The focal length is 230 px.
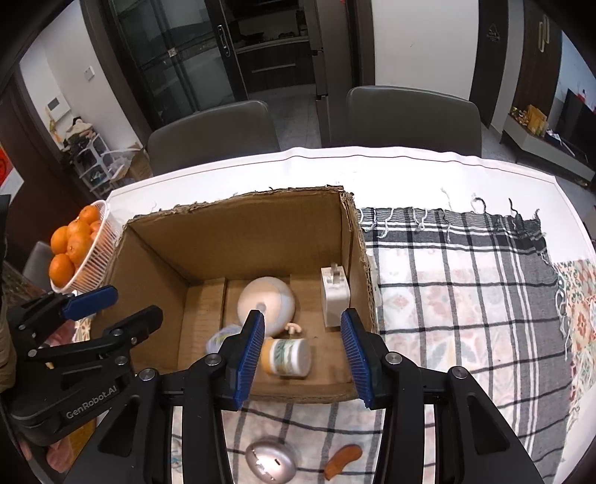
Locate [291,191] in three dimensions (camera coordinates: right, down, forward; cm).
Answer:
(-0.8, -5.2, 17.8)

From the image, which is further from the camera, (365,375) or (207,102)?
(207,102)

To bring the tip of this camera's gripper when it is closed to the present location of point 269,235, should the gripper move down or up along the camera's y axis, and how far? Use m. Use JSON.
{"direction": "up", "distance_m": 0.057}

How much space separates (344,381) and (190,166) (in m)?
0.577

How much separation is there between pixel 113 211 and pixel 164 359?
0.517m

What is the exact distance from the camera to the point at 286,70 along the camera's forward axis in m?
2.246

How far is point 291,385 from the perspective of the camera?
0.722ft

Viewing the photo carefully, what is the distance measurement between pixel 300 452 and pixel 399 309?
0.210 m

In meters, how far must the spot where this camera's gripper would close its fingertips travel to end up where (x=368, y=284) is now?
0.043

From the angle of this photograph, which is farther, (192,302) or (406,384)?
(192,302)

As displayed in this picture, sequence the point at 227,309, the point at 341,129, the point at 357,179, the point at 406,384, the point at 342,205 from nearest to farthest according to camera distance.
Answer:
the point at 406,384 < the point at 342,205 < the point at 227,309 < the point at 357,179 < the point at 341,129

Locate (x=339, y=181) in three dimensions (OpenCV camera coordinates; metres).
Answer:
(0.067, -0.133, 0.390)

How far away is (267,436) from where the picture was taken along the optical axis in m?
0.204

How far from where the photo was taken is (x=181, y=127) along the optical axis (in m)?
0.448

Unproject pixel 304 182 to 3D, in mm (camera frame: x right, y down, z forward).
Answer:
(5, -134, 401)

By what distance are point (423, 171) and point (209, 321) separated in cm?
45.2

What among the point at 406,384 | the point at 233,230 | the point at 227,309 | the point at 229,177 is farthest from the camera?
the point at 229,177

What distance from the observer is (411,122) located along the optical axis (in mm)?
424

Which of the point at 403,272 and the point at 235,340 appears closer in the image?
the point at 235,340

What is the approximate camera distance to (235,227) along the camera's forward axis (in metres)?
0.212

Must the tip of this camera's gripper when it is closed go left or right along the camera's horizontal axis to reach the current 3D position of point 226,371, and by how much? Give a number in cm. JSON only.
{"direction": "left", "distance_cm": 2.9}

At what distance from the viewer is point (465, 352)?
0.704ft

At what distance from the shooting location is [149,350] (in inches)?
8.23

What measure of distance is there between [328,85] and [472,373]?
5.029 feet

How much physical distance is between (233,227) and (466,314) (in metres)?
0.303

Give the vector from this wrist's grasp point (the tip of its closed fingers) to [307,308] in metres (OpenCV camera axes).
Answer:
(0.006, 0.026, 0.143)

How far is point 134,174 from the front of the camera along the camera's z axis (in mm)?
1235
